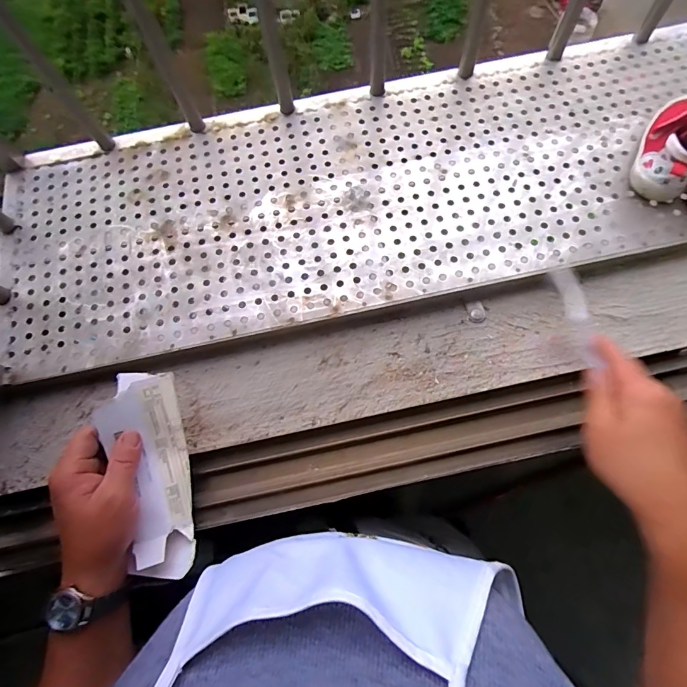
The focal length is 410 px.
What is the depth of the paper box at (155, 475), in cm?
35.1
